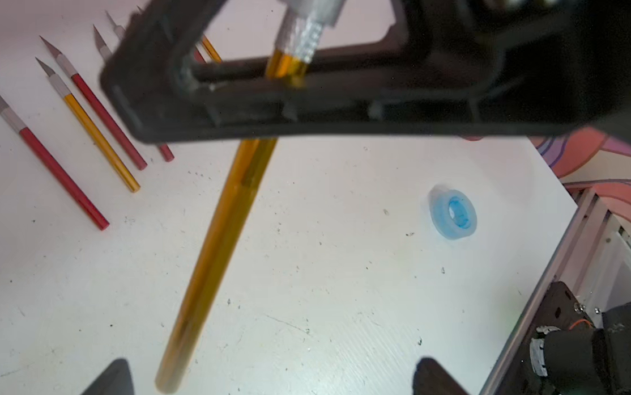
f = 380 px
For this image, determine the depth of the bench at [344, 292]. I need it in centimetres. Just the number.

36.5

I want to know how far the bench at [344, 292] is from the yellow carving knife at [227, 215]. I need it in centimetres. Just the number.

28.5

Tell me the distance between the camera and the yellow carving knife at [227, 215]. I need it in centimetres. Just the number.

9.5

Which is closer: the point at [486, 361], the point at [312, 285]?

point at [312, 285]

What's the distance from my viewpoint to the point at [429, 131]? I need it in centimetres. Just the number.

7.1

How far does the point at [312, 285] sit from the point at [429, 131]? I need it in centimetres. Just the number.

29.4

